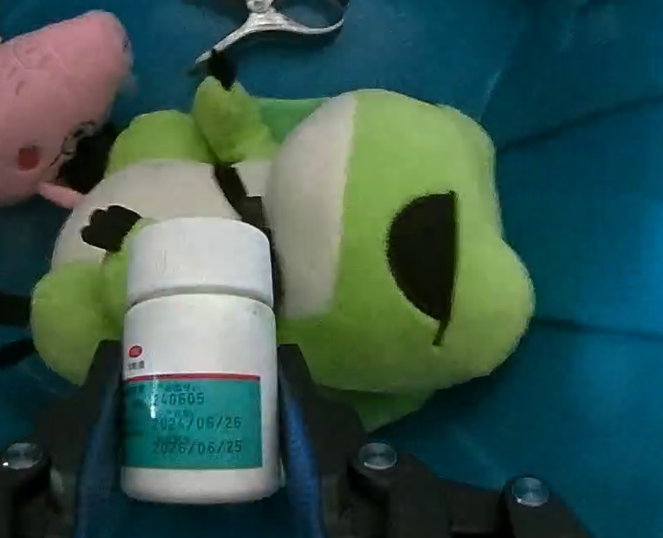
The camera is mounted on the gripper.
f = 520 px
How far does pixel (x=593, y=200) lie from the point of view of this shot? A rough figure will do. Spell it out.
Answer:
nineteen centimetres
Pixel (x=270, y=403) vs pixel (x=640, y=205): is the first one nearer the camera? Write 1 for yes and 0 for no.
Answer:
1
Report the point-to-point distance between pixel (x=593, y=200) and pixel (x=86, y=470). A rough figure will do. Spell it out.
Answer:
twenty centimetres
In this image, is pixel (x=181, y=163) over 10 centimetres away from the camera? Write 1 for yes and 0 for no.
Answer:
1
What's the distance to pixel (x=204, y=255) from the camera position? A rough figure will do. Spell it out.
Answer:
eleven centimetres
